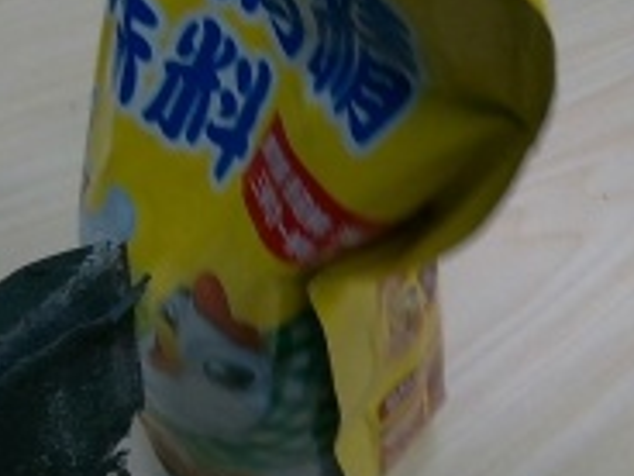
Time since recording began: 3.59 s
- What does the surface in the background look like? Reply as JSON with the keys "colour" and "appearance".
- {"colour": "pale beige", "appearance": "light wood grain"}
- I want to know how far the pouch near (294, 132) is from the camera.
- roughly 4.5 inches
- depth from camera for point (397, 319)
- roughly 6.0 inches
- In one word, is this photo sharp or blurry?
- Blurry
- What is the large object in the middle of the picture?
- It is a yellow packet with blue Chinese characters and a cartoon chicken on it.
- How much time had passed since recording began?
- 3.59 seconds had passed since recording began.
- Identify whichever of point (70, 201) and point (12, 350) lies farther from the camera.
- point (70, 201)
